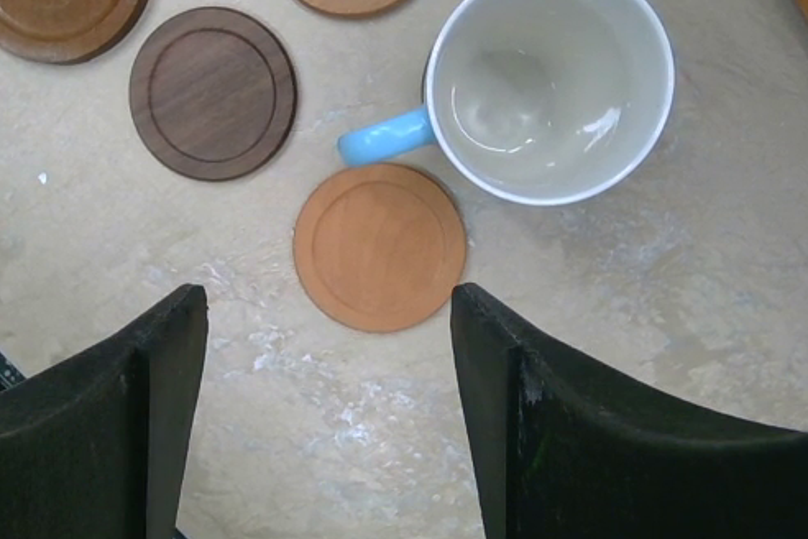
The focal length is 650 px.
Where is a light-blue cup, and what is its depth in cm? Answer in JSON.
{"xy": [549, 78], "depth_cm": 30.5}
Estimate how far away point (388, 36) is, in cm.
32.9
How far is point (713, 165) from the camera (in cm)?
32.0
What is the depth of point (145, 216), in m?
0.357
